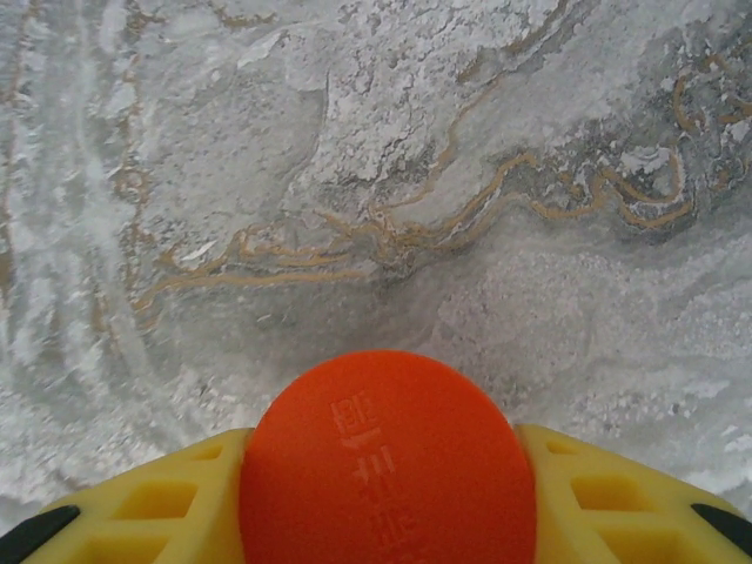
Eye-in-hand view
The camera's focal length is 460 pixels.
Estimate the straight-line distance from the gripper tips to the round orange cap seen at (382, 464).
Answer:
2.2 cm
